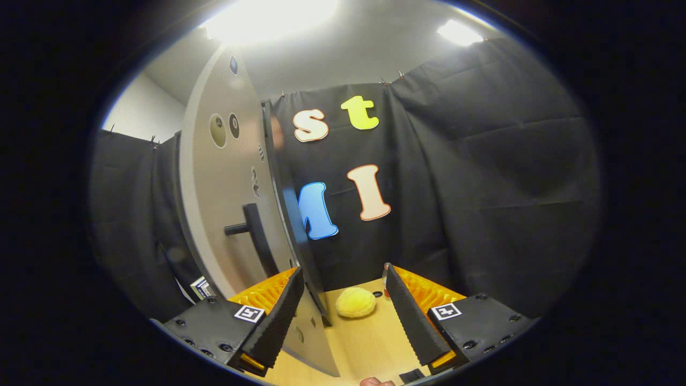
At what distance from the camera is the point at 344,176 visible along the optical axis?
2.818 feet

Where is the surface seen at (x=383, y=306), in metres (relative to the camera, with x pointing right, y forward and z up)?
(0.149, 0.578, -0.495)

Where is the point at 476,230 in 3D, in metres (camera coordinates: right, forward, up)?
(0.579, 0.621, -0.155)

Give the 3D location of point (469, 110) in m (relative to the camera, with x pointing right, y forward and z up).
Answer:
(0.527, 0.521, 0.441)

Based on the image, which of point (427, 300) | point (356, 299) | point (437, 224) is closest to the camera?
point (427, 300)

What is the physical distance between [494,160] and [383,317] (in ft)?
2.707

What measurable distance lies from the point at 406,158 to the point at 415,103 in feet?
1.236

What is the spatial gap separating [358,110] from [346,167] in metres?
0.404

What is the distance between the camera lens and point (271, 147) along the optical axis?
17.47 inches

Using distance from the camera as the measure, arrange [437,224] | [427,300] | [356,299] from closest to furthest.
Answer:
[427,300], [356,299], [437,224]

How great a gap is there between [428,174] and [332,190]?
0.497 m

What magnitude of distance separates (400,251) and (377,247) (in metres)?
0.129

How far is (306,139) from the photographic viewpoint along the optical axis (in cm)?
84.9

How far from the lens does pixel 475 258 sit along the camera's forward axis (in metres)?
0.624

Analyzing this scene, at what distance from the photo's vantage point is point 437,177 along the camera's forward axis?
30.62 inches

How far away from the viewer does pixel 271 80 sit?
0.885 metres

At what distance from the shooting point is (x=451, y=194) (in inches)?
28.69

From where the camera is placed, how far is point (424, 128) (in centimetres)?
77.9

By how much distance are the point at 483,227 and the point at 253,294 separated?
828 millimetres

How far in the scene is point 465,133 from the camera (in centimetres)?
58.6

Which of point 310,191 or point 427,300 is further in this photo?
point 310,191

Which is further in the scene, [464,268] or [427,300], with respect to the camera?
[464,268]

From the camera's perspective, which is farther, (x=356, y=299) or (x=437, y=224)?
(x=437, y=224)
